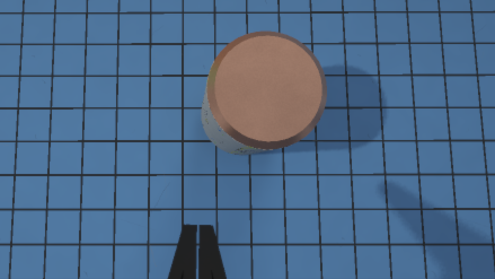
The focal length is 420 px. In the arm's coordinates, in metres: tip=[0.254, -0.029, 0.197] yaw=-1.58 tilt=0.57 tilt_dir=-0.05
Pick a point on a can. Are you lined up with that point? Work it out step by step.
Can: at (263, 94)
Where the gripper would land: (192, 192)
Offset right in the picture: about 0.035 m
Offset up in the picture: about 0.060 m
Picture right, in the arm's axes = (cos(yaw), sin(yaw)) = (cos(-1.58), sin(-1.58)) = (-0.009, -1.000)
Picture up, in the arm's axes = (-sin(yaw), cos(yaw)) = (1.000, -0.009)
Move = offset right * picture right + offset up * picture up = 0.035 * (-0.009, -1.000) + 0.060 * (1.000, -0.009) = (0.060, -0.036) m
New position = tip + move = (0.254, -0.029) + (0.060, -0.036) = (0.314, -0.065) m
Length of the move = sqrt(0.060^2 + (-0.036)^2) = 0.070 m
Lined up (within 0.02 m)? 0.070 >= 0.02, so no
